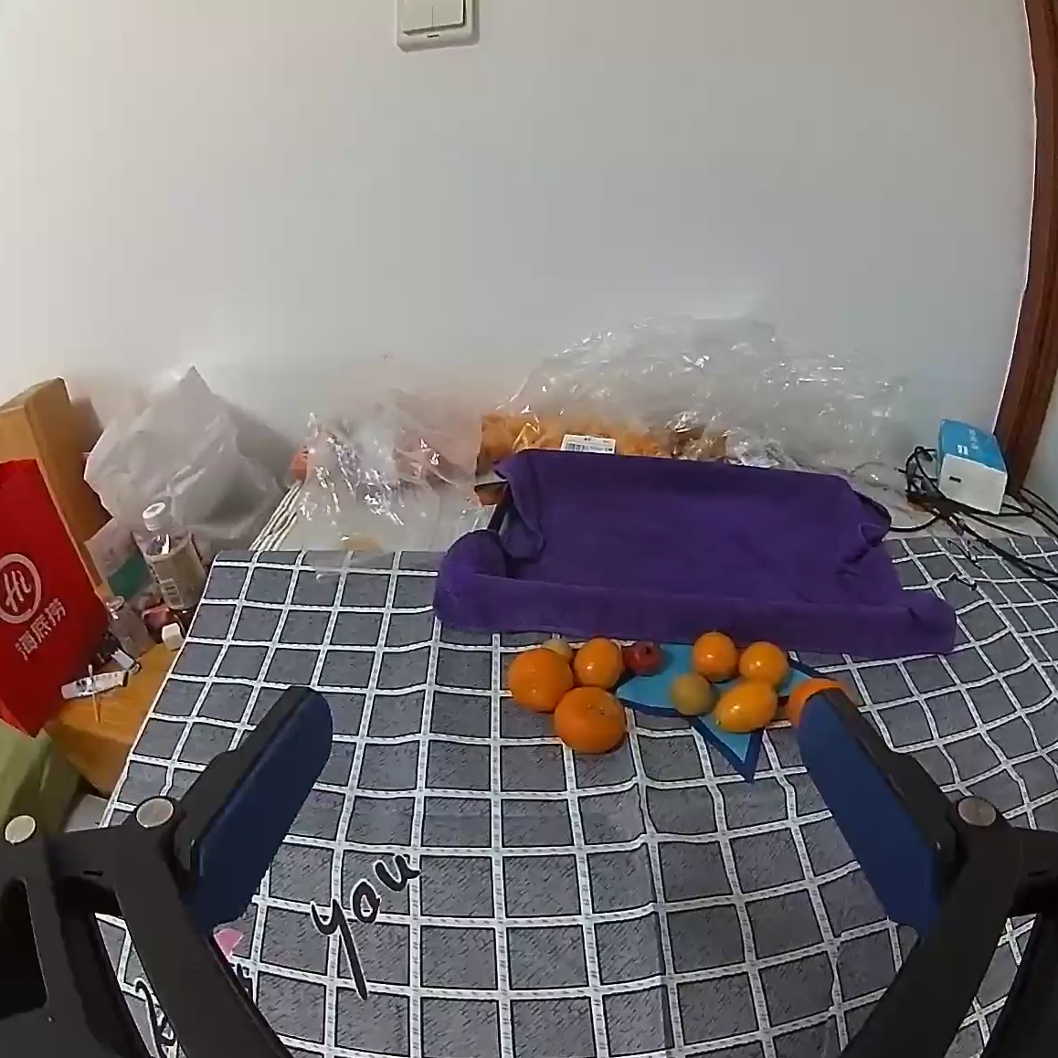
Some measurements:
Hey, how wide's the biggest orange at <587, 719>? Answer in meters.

About 0.041 meters.

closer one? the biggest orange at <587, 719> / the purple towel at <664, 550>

The biggest orange.

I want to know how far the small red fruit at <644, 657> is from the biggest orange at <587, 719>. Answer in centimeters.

About 7.0 centimeters.

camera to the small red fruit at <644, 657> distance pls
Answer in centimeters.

About 35.6 centimeters.

